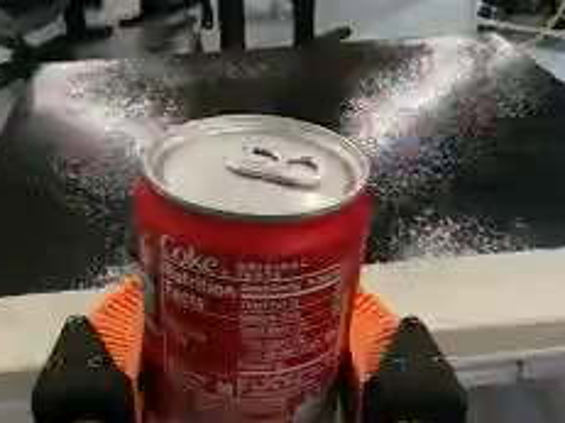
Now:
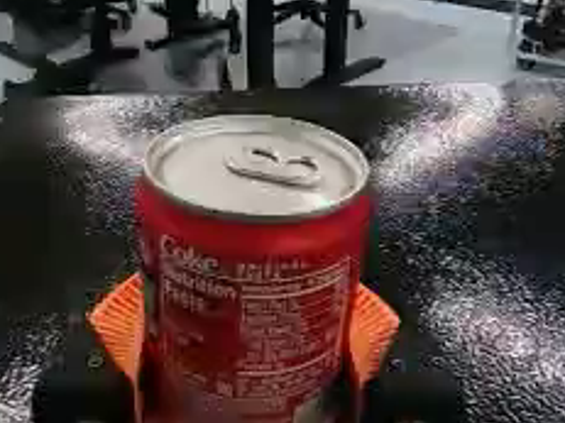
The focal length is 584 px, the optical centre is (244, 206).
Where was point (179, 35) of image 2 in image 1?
[152, 12]
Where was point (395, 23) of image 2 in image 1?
out of view
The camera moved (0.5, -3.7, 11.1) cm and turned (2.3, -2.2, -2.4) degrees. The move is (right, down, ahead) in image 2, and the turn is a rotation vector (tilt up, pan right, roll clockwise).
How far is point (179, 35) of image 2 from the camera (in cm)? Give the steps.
In image 1: (152, 12)
Lens distortion: small
Without the rotation = (152, 12) rotated by (-2.3, 2.2, 2.4) degrees = (183, 35)
Parallax in x = 183 - 179 = 4 px, too small to triangulate
Estimated depth ~ 324.5 cm
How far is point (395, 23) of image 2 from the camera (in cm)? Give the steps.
In image 1: out of view, so can't triangulate
Estimated depth ~ 345.6 cm
